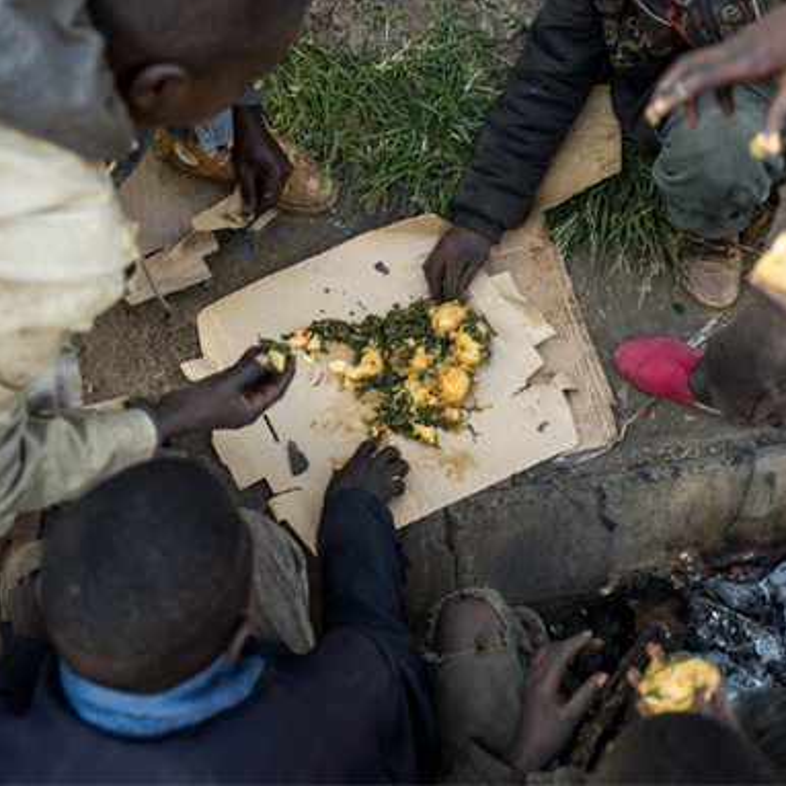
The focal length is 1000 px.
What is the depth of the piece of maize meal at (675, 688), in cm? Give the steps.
Endpoints: (638, 690), (721, 680)
Actual size: about 17.1 cm
Apparent size = sqrt((721 - 638)^2 + (690 - 680)^2) = 84 px
Depth = focal length * actual size / apparent size = 1000 * 17.1 / 84 = 203.6 cm
